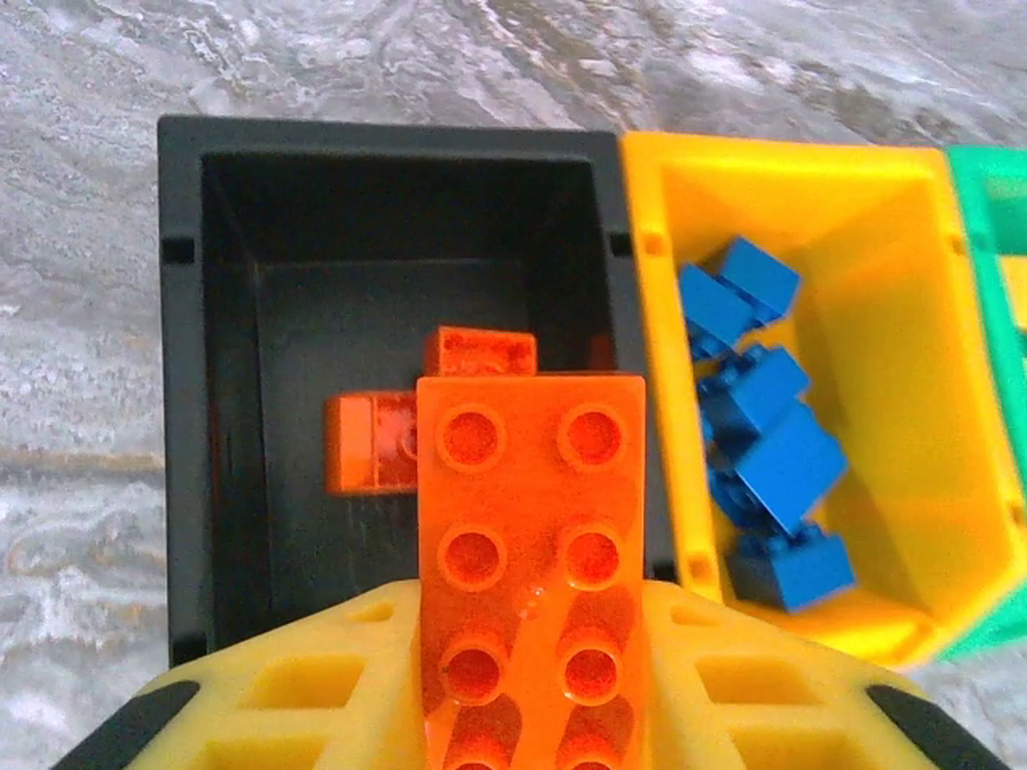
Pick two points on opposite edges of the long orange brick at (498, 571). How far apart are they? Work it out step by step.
Actual size: about 3.0 cm
Edges: (419, 573), (642, 570)
Size in the image = sqrt((642 - 419)^2 + (573 - 570)^2) = 223 px
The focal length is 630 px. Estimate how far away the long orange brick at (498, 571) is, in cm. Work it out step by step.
Distance from the camera = focal length * actual size / size in the image = 630 * 3.0 / 223 = 8.5 cm
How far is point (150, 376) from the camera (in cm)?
21.1
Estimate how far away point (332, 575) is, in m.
0.213
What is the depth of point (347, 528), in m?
0.217
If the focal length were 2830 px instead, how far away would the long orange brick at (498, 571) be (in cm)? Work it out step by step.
Distance from the camera = focal length * actual size / size in the image = 2830 * 3.0 / 223 = 38.1 cm
